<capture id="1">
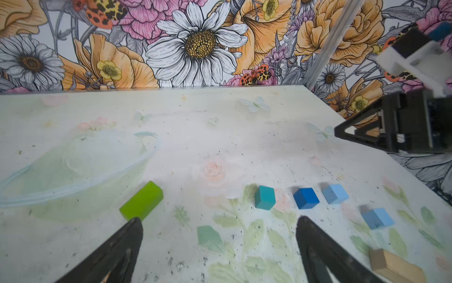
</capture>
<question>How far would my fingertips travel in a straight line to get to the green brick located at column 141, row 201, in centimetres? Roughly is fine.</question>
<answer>The green brick located at column 141, row 201 is 21 centimetres away.</answer>
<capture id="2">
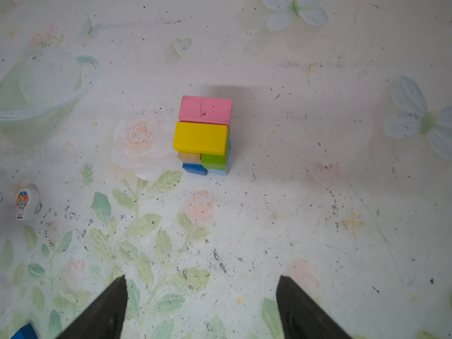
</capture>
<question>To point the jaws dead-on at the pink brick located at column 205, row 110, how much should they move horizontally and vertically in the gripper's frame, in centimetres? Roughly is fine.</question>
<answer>Slide 1 centimetre to the right and 5 centimetres up.</answer>
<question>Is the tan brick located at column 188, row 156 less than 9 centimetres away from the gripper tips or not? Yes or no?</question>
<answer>No.</answer>
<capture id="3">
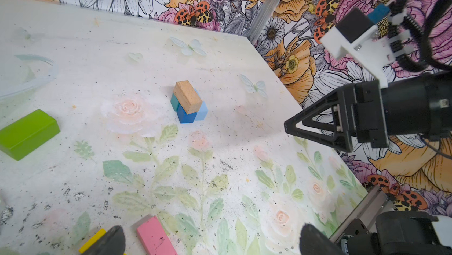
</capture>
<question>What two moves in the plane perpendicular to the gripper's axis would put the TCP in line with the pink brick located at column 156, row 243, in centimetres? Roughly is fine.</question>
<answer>Go 7 centimetres to the left and 15 centimetres down.</answer>
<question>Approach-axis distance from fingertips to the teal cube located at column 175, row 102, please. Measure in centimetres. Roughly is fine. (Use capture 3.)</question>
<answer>Looks like 32 centimetres.</answer>
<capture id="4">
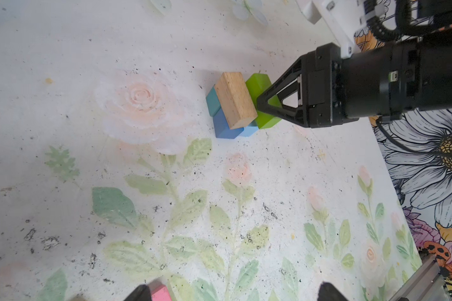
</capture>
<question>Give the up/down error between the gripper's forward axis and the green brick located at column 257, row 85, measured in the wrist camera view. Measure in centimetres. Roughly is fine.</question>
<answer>Moving 6 centimetres up aligns it.</answer>
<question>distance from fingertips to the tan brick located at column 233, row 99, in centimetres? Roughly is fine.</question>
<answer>The gap is 22 centimetres.</answer>
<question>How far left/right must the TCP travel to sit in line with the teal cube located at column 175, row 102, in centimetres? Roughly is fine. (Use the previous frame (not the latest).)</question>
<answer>Around 8 centimetres to the left.</answer>
